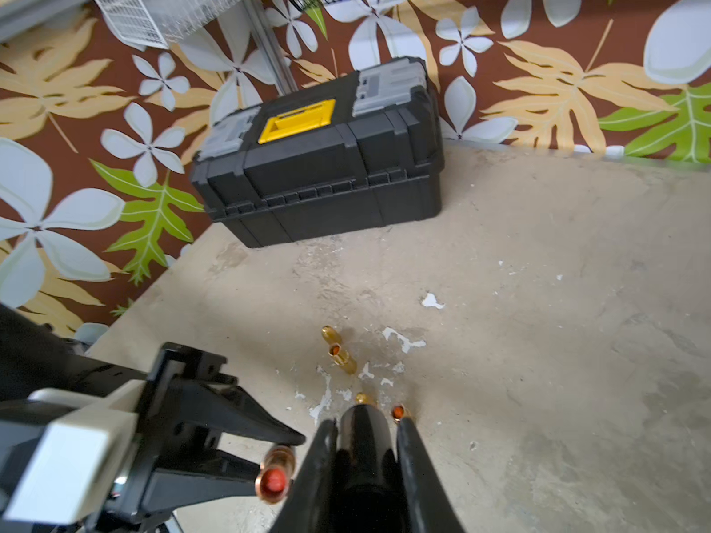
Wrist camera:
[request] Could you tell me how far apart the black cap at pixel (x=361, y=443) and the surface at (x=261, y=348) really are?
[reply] about 0.415 m
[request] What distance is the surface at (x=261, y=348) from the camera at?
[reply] about 0.470 m
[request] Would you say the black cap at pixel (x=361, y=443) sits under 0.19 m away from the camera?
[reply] yes
